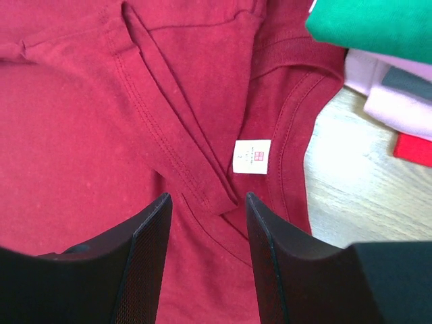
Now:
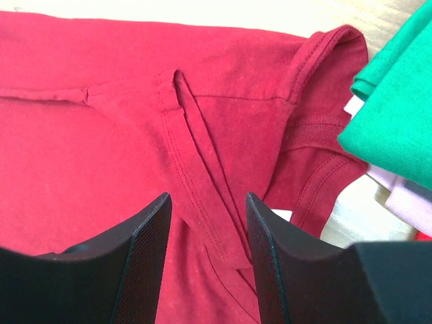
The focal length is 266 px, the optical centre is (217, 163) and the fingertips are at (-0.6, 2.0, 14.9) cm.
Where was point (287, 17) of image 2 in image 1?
out of view
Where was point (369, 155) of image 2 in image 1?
[343, 33]
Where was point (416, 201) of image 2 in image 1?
[395, 98]
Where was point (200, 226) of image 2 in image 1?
[175, 174]
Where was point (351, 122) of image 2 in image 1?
[318, 1]
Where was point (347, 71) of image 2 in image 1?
out of view
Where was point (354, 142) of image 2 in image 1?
[324, 21]
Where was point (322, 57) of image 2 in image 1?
out of view
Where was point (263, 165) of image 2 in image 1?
[235, 97]
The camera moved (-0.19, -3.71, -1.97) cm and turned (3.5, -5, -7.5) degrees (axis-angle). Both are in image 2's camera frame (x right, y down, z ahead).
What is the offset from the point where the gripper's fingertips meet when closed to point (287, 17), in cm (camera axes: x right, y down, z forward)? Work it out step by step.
Match in image 1: out of view, so can't triangulate
Depth by eye: about 21.9 cm
Right of the camera = (x - centre x) * depth / focal length = (287 - 217) * 21.9 / 266 = 5.8 cm
Down from the camera = (y - centre y) * depth / focal length = (17 - 163) * 21.9 / 266 = -12.0 cm
From the fingertips = (right, down, depth) - fingertips = (5.8, -12.0, 21.9) - (-0.6, 2.0, 14.9) = (6.4, -14.0, 7.0) cm
Would closing now pinch that exact spot? no
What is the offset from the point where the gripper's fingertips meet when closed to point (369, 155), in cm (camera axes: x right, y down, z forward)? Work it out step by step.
Match in image 1: (343, 33)
Lens distortion: small
Corrected for the turn = (343, 33) rotated by (-3.5, 5, 7.5) degrees = (384, 66)
Parallax in y = 66 - 155 = -89 px
Pixels from centre = 66 - 163 = -97 px
Depth = (focal length * move down - pixels from centre * move ahead) / parallax = (266 * (-3.71) - (-97) * (-1.97)) / (-89) = (-986.86 - 191.09) / (-89) = -1177.95 / (-89) = 13.2 cm
Right of the camera = (x - centre x) * depth / focal length = (369 - 217) * 13.2 / 266 = 7.5 cm
Down from the camera = (y - centre y) * depth / focal length = (155 - 163) * 13.2 / 266 = -0.4 cm
From the fingertips = (right, down, depth) - fingertips = (7.5, -0.4, 13.2) - (-0.6, 2.0, 14.9) = (8.1, -2.4, -1.7) cm
Would closing now pinch that exact spot? no
